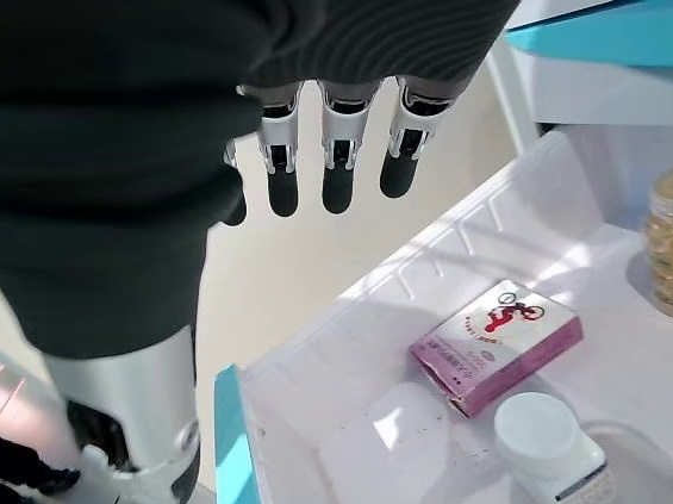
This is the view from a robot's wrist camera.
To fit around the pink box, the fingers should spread 7.6 cm.
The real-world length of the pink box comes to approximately 10.8 cm.
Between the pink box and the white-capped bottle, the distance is 11.5 cm.
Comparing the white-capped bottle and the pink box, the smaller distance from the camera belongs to the white-capped bottle.
